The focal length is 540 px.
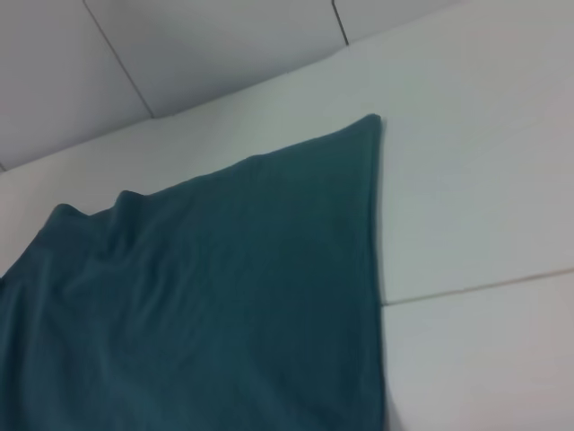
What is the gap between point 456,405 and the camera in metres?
0.314

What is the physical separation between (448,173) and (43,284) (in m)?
0.463

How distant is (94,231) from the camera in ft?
2.249

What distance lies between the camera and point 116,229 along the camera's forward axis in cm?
66.4

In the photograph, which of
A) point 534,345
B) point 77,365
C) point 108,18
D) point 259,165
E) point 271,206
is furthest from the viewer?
point 108,18

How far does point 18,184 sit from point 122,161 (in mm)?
266

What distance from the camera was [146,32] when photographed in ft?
2.951

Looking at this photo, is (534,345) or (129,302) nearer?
(534,345)

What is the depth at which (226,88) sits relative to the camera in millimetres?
933

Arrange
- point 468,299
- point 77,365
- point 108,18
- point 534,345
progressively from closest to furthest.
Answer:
point 534,345 → point 468,299 → point 77,365 → point 108,18

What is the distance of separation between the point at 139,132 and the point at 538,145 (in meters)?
0.693

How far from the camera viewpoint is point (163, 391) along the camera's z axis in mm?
421

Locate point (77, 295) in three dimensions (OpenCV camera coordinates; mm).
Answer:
(-230, 83, 587)

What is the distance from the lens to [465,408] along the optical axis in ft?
1.020

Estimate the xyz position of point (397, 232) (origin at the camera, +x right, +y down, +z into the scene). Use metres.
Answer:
(0.089, 0.012, 0.457)

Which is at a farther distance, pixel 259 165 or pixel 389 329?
pixel 259 165

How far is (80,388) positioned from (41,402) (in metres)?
0.037

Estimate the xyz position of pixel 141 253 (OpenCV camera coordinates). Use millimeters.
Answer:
(-168, 39, 606)

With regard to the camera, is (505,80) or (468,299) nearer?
(468,299)

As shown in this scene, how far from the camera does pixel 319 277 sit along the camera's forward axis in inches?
17.79

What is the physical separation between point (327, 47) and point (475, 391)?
0.665 meters

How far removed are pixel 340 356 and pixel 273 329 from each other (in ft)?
0.225

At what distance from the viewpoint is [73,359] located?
501mm
